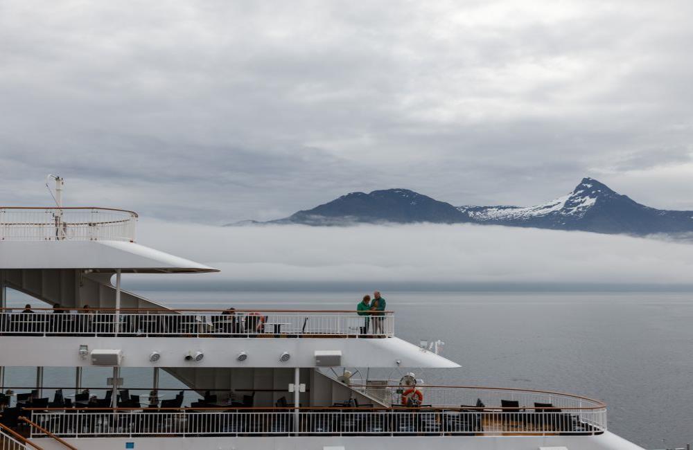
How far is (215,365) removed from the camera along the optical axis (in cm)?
1889

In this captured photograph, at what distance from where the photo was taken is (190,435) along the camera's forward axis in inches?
712

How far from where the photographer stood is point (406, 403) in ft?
65.4

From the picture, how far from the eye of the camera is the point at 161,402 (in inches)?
843

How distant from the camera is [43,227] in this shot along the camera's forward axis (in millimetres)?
19406

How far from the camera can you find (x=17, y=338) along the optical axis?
61.1 ft

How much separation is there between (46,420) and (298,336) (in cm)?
721

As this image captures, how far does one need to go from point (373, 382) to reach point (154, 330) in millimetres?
7566

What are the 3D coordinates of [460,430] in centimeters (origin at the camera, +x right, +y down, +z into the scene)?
(323, 584, 1834)

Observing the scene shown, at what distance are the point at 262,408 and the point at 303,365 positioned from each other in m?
1.77

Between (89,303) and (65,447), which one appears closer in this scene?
(65,447)

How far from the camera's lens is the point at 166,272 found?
20.5 meters

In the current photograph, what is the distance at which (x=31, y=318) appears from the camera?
61.5 feet

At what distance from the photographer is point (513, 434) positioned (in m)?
18.2

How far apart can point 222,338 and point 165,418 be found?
274 cm

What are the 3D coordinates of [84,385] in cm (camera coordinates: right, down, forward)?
(-2492, 1524, 6150)

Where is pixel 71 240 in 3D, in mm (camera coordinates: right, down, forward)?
(-8152, 463, 19203)

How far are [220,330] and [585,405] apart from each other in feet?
138

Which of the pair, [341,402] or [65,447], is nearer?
[65,447]

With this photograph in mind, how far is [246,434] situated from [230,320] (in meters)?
3.28
